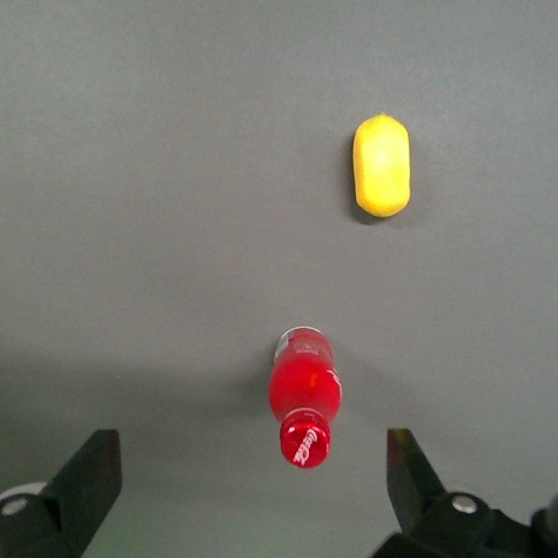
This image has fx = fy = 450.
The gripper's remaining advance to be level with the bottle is 132 mm.
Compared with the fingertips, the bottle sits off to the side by 26 mm to the right.
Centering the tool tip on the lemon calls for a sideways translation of 92 mm to the right.
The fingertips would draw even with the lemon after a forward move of 226 mm.
